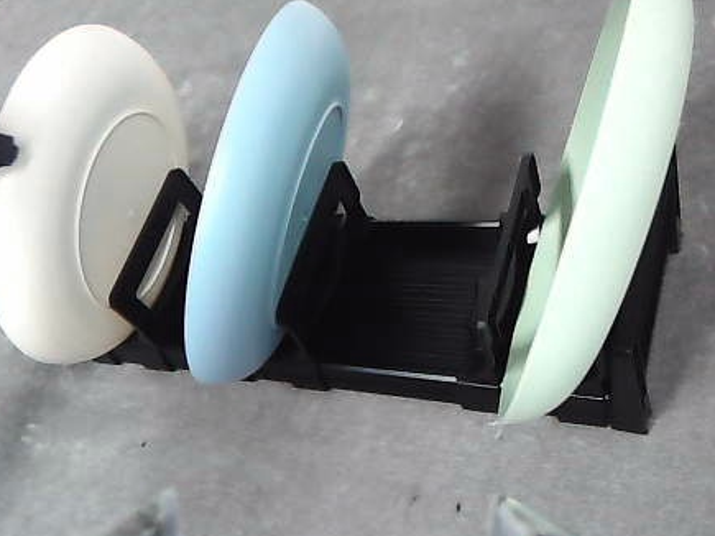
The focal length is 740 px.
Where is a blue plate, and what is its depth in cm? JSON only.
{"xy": [281, 138], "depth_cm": 30.8}
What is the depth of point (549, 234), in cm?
40.4
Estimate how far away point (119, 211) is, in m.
0.43
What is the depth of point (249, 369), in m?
0.40
